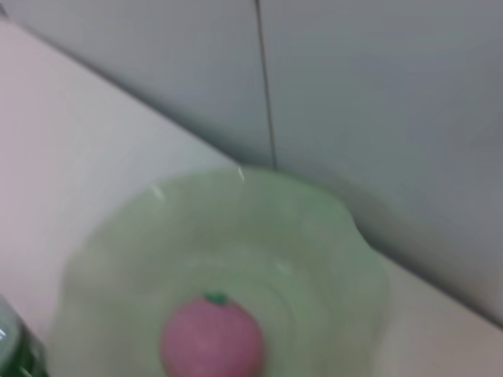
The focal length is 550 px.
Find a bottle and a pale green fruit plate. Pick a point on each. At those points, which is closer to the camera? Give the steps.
Bottle: at (23, 372), depth ≈ 32.1 cm
Pale green fruit plate: at (259, 236), depth ≈ 43.2 cm
Comparison: 32.1 < 43.2
Closer to the camera: bottle
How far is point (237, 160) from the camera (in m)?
0.531
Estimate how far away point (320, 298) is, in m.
0.399
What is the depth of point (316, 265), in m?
0.405
